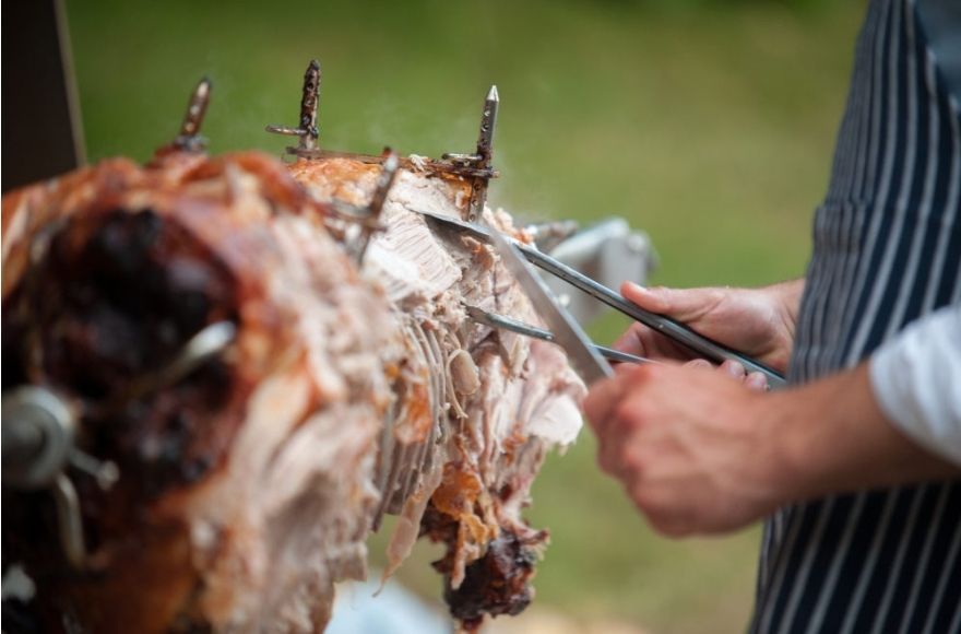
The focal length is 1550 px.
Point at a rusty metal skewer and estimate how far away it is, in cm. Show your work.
Position in the image: (481, 156)
Edges: (470, 221), (493, 85)
Size in pixels = √((493 - 470)² + (221 - 85)²) = 138 px
Actual size ≈ 8.5 cm
Distance from the camera = focal length × actual size / size in pixels = 1550 × 8.5 / 138 = 95.5 cm
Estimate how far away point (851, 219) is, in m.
0.765
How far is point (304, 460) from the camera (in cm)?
69.8
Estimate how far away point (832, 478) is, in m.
0.690
